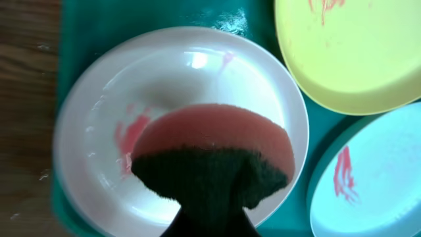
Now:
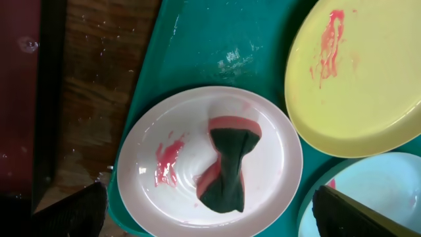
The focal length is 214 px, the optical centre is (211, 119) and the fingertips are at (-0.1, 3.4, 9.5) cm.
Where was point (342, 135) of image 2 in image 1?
[356, 89]
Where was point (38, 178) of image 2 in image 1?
out of view
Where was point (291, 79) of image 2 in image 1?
[284, 12]
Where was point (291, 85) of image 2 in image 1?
[285, 22]
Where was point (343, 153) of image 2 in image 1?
[359, 110]
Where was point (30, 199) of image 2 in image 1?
out of view
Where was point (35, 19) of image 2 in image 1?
out of view
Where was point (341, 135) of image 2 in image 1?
[354, 88]
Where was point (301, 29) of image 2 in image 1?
out of view
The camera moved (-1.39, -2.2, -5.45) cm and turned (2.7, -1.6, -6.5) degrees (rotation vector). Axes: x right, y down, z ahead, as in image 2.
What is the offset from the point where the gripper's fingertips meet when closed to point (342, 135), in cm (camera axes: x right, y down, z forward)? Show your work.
Match in image 1: (356, 89)
Lens distortion: small
With the camera's turn undone = (356, 89) rotated by (-2.7, 1.6, 6.5) degrees = (366, 116)
Disparity in x = 366 - 342 = 24 px
Pixels from centre = 366 - 211 = 155 px
Depth = (focal length * move right - pixels from centre * move ahead) / disparity = (214 * (-1.39) - 155 * (-5.45)) / 24 = (-297.46 - (-844.75)) / 24 = 547.29 / 24 = 22.8 cm
Right of the camera ≈ 14.1 cm
Down from the camera ≈ 1.8 cm
Offset = (right, down, depth) - fingertips = (14.1, 1.8, 22.8) - (-0.1, 3.4, 9.5) = (14.2, -1.6, 13.3) cm
Between the fingers? no
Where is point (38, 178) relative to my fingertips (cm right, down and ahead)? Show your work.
Match in image 1: out of view, so can't triangulate
Estimated depth ≈ 19.1 cm
Right of the camera ≈ -15.6 cm
Down from the camera ≈ 5.3 cm
Offset = (right, down, depth) - fingertips = (-15.6, 5.3, 19.1) - (-0.1, 3.4, 9.5) = (-15.5, 1.9, 9.6) cm
Between the fingers? no
